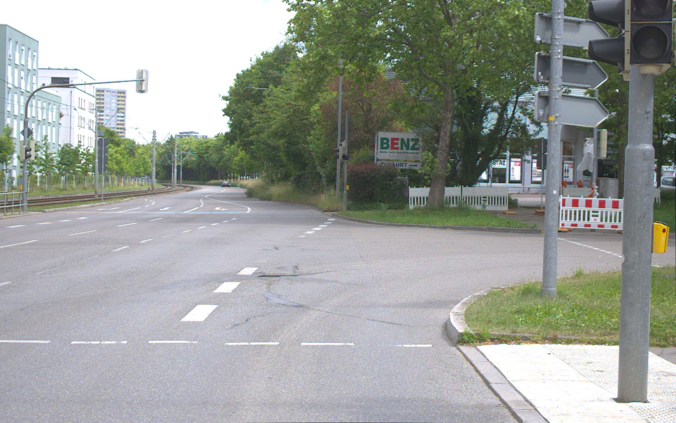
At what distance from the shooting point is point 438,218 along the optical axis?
43252mm

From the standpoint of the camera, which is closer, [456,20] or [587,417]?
[587,417]

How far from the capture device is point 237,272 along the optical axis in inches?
755

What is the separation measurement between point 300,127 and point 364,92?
63.0 feet

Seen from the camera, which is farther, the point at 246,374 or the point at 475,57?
the point at 475,57

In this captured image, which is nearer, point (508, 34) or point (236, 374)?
point (236, 374)

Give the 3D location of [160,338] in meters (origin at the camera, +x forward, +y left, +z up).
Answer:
(11.52, 1.67, -1.25)

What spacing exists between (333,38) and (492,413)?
116ft

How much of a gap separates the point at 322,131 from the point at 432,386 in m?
51.9

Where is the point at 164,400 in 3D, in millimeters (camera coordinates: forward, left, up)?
(8494, 1205, -1349)

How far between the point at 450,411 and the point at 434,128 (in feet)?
156

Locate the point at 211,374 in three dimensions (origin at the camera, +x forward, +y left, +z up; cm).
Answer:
(970, 100, -133)

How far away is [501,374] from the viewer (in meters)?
9.58

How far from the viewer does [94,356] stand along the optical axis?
10.4 m

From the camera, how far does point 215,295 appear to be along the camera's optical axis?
15.5 metres

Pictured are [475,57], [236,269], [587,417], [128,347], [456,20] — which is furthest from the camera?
[456,20]

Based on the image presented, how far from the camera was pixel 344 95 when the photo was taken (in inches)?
2410

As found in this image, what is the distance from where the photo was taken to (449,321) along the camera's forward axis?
13.2 metres

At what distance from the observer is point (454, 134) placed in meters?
46.6

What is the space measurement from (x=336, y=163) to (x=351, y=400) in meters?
54.4

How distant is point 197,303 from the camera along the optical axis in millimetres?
14507

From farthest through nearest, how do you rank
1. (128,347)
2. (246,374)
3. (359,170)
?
1. (359,170)
2. (128,347)
3. (246,374)

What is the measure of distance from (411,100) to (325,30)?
24.2ft
